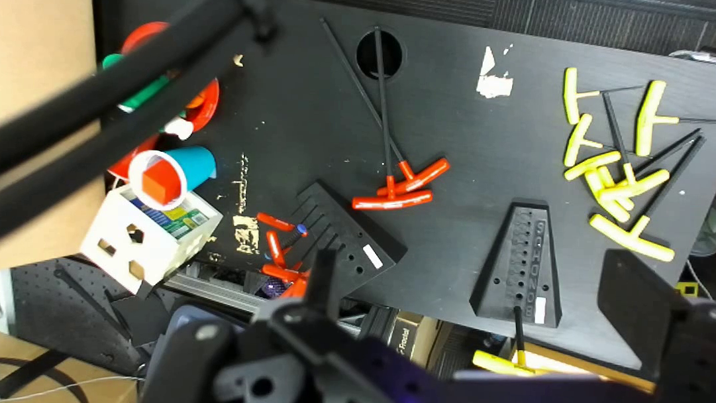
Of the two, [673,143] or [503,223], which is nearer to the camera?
[673,143]

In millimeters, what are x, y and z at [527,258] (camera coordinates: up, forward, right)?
(-93, 776, 275)

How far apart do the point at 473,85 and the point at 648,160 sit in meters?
0.28

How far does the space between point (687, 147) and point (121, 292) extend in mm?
1033

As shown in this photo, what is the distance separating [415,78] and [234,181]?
376 millimetres

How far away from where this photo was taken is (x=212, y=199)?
0.92 m

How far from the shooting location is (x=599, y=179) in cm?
71.8

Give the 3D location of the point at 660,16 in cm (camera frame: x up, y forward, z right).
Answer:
(51.2, 132.7, 83.9)

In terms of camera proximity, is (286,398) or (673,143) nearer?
(286,398)

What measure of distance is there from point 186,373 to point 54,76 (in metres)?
0.86

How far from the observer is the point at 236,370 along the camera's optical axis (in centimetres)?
10.9

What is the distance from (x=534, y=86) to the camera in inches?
27.89

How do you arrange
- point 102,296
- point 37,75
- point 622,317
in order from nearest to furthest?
point 622,317
point 37,75
point 102,296

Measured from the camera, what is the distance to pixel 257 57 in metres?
0.81

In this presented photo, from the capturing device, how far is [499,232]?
2.634ft

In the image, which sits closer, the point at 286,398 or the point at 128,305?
the point at 286,398

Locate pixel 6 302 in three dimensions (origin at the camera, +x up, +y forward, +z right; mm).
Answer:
(-234, 1150, -811)

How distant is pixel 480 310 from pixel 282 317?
75.0 cm

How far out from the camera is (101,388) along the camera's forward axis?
44.19 inches

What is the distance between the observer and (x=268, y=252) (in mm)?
924

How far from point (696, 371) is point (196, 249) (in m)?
0.90

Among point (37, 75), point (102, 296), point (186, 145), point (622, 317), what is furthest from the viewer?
point (102, 296)

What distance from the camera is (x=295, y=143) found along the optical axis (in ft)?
2.76
